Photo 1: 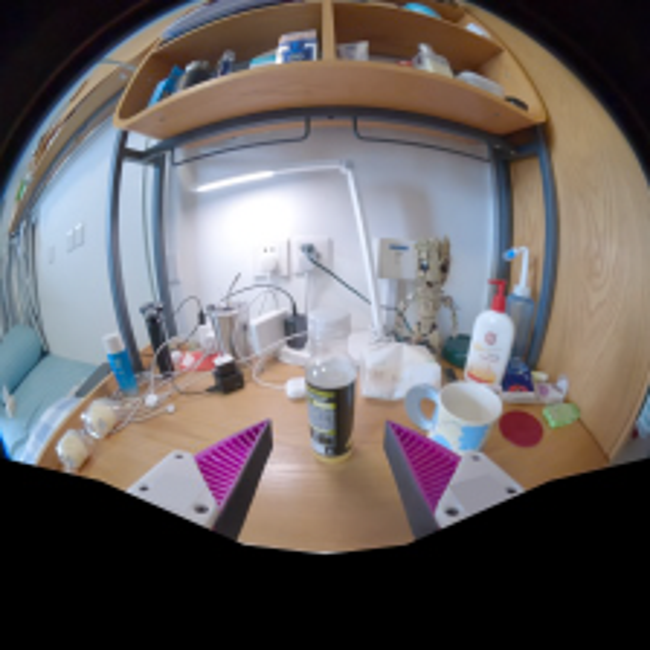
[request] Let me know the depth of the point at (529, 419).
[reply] 324 mm.
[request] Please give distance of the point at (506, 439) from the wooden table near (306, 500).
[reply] 320 mm.
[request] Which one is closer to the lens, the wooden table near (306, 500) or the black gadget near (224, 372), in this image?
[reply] The wooden table.
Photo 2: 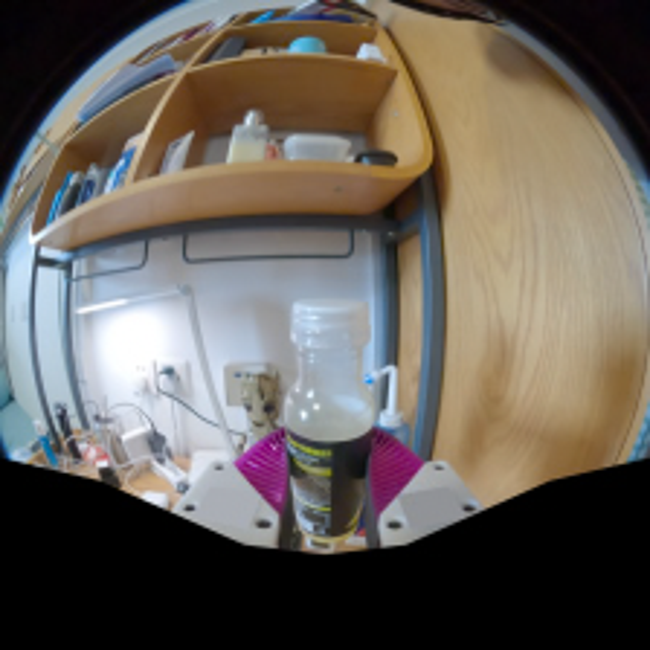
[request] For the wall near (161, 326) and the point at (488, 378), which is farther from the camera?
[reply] The wall near (161, 326).
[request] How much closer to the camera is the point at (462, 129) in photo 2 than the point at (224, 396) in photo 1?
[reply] 217 mm.
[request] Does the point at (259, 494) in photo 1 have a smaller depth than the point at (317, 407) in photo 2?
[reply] No.
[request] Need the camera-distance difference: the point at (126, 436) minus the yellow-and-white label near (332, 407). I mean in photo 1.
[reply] 40 mm.
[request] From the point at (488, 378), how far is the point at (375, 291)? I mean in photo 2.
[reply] 327 mm.
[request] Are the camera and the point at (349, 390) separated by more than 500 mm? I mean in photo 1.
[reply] No.
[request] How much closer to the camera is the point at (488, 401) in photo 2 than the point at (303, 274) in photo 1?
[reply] 379 mm.
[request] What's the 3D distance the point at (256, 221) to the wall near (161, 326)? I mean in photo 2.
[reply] 327 mm.
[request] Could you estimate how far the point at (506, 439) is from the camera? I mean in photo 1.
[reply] 297 mm.
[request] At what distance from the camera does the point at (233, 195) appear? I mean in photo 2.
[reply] 307 mm.
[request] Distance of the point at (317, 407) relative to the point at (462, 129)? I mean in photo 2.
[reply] 382 mm.
